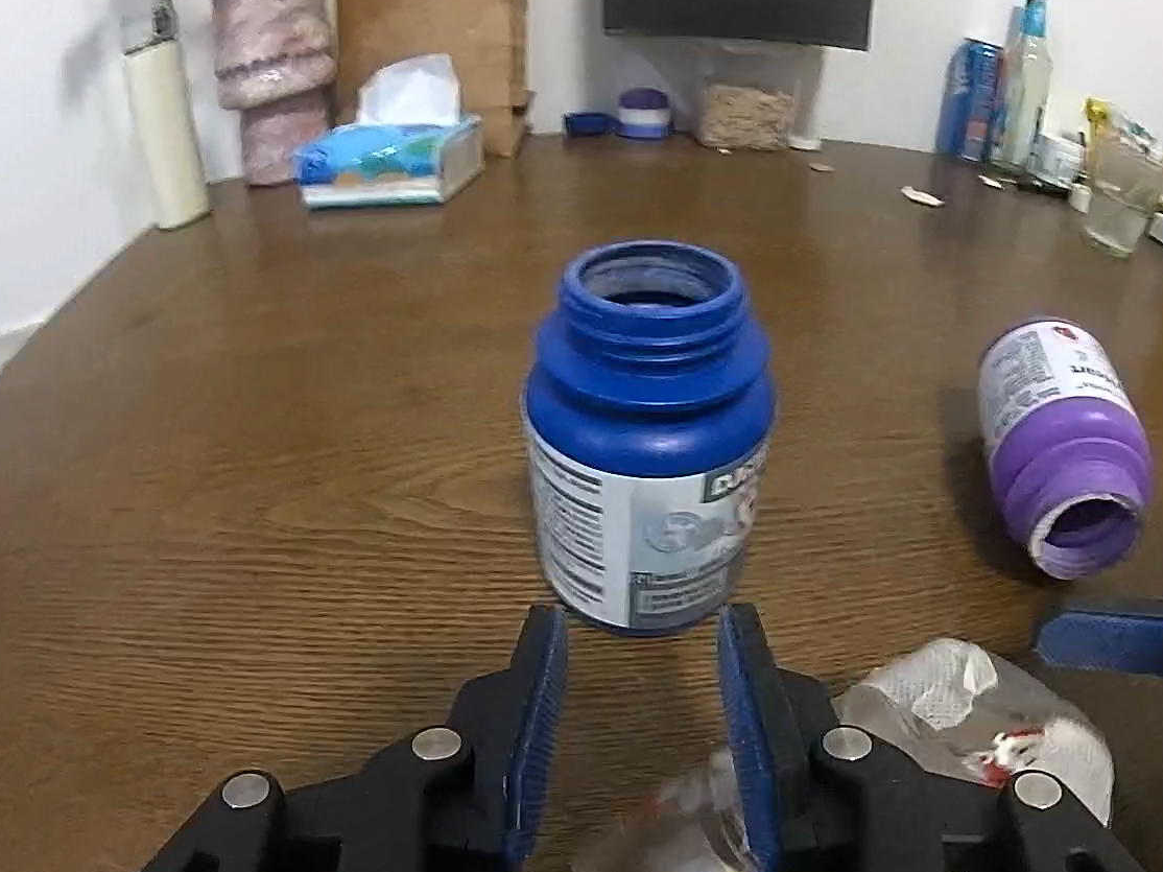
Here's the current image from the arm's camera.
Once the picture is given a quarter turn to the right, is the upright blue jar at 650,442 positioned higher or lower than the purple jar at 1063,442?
Higher
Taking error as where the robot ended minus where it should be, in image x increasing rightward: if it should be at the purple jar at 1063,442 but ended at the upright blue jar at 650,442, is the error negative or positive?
Negative
